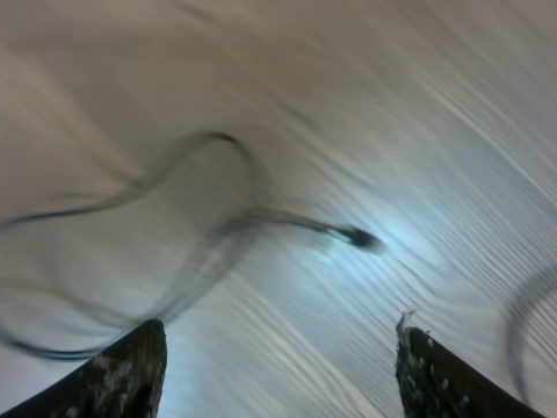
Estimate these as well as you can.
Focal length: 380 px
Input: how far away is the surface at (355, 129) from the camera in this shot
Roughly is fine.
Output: 29 centimeters from the camera.
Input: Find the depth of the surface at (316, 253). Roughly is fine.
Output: Its depth is about 29 centimeters.
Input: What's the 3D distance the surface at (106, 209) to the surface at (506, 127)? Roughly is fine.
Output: Straight line: 32 centimeters.
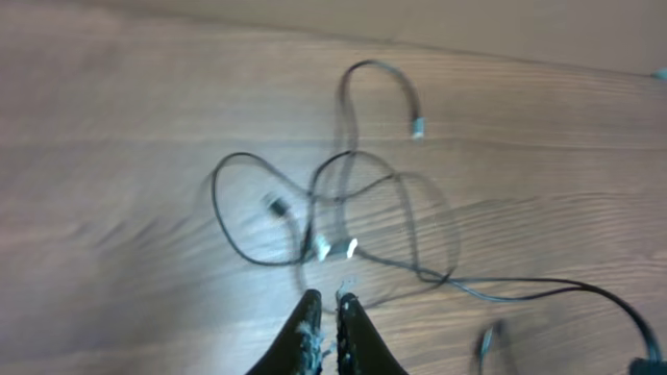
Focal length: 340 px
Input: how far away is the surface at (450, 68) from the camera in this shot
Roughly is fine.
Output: 56 centimeters from the camera.
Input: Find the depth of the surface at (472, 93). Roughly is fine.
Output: Its depth is about 56 centimeters.
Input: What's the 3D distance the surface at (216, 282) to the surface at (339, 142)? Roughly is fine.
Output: Straight line: 23 centimeters.
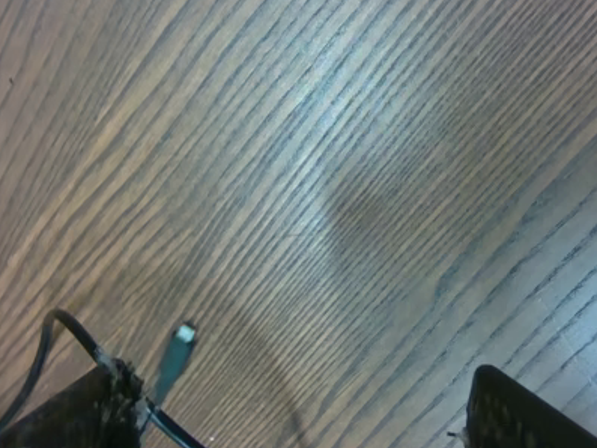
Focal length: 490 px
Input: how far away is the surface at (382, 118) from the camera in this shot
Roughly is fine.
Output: 20 centimeters from the camera.
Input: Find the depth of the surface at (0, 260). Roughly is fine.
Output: Its depth is about 26 centimeters.
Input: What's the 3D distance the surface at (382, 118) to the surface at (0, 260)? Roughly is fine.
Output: Straight line: 21 centimeters.
